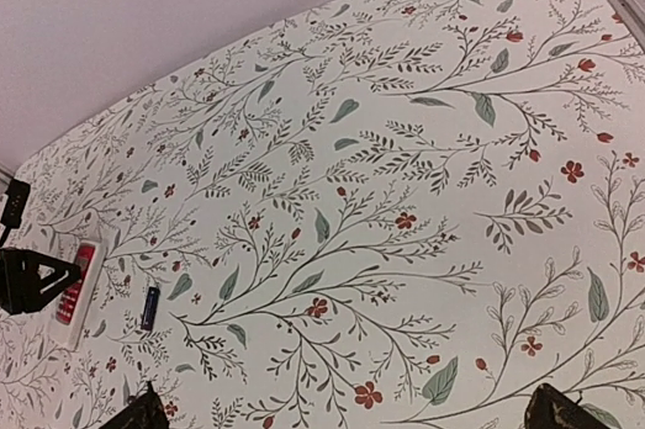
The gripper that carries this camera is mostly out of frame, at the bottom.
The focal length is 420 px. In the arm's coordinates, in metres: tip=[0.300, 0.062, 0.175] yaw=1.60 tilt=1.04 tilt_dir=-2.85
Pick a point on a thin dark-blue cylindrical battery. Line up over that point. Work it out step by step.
Thin dark-blue cylindrical battery: pixel (148, 316)
Where the gripper would land: (462, 417)
Offset right in the image ≈ -0.275 m
Offset up in the image ≈ 0.095 m
Image right, in the arm's axes = (cos(yaw), sin(yaw)) = (cos(1.60), sin(1.60)) = (-0.029, 1.000)
Image up, in the arm's axes = (-sin(yaw), cos(yaw)) = (-1.000, -0.029)
Move = offset right × image right + offset up × image up = -0.275 × (-0.029, 1.000) + 0.095 × (-1.000, -0.029) = (-0.087, -0.278) m
Goal = tip + move = (0.300, 0.062) + (-0.087, -0.278) = (0.213, -0.216) m
Distance to move = √((-0.087)² + (-0.278)²) = 0.291 m
Lined up to begin with (within 0.02 m)? 0.291 ≥ 0.02, so no
